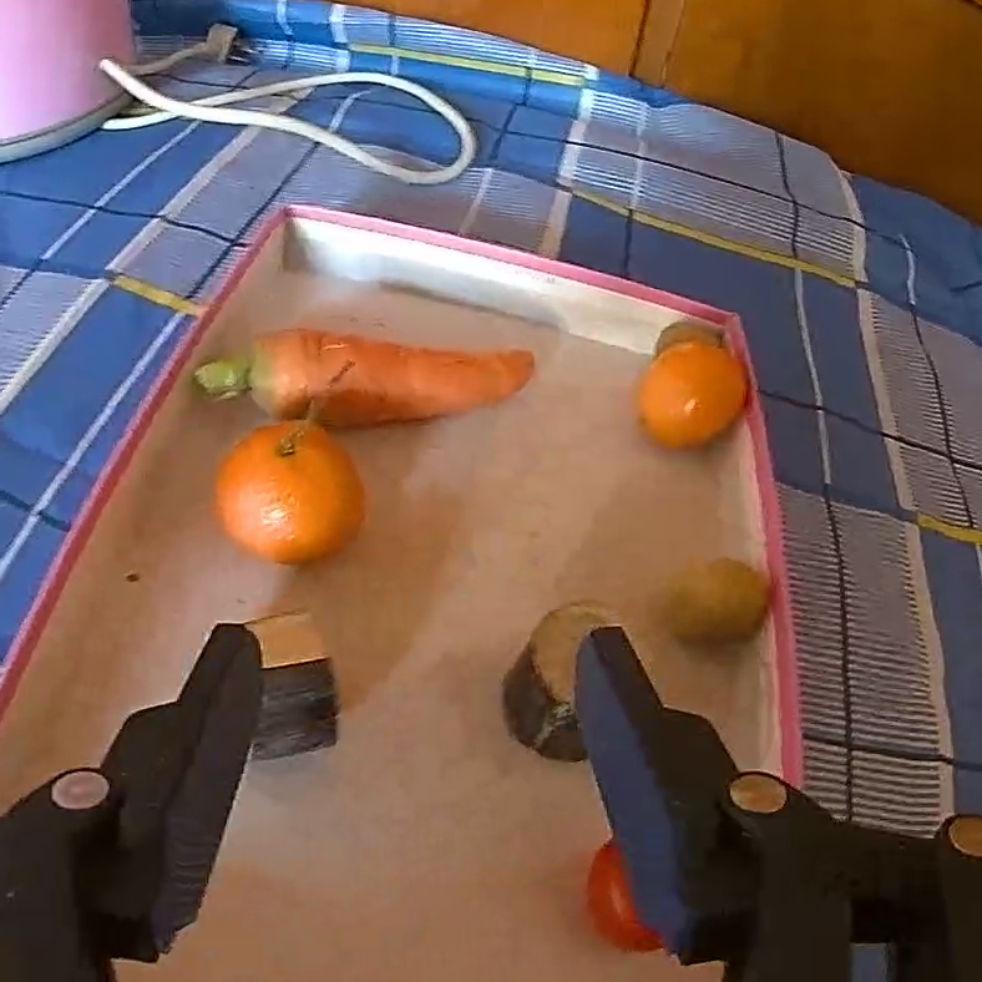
What does the small orange fruit at (286, 486) measure across in centimetres? Answer in JSON. Answer: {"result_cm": 4}
Depth-wise, which is further back, the small orange fruit at (286, 486) or the long orange carrot? Answer in JSON. Answer: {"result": "long orange carrot"}
Is the long orange carrot small enough across to fit a 1 centimeter opening? Answer in JSON. Answer: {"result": false}
Measure longest side of the long orange carrot. Use centimetres. Answer in JSON. Answer: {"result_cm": 10}
